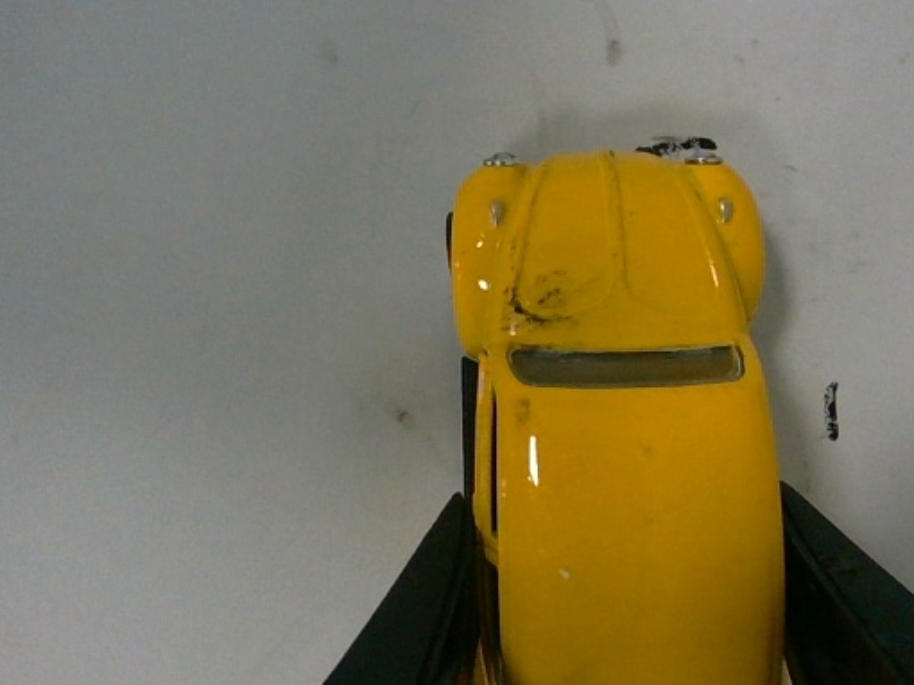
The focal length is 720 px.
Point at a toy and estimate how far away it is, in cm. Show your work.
Pixel: (608, 269)
Edges: (475, 464), (772, 451)
Size in pixels = sqrt((772 - 475)^2 + (464 - 451)^2) = 297 px
True size ≈ 3.6 cm
Distance = focal length * true size / size in pixels = 720 * 3.6 / 297 = 8.7 cm
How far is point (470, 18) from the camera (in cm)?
12.7
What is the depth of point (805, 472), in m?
0.119
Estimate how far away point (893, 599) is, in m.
0.075
